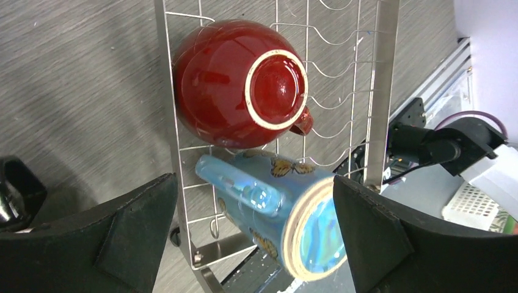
Question: Suppose the image is a map with north at the bottom. Is the handle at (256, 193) north of the red mug?
Answer: yes

Question: If the image is read out row by row starting from the top, is the red mug reached before the cup?
Answer: yes

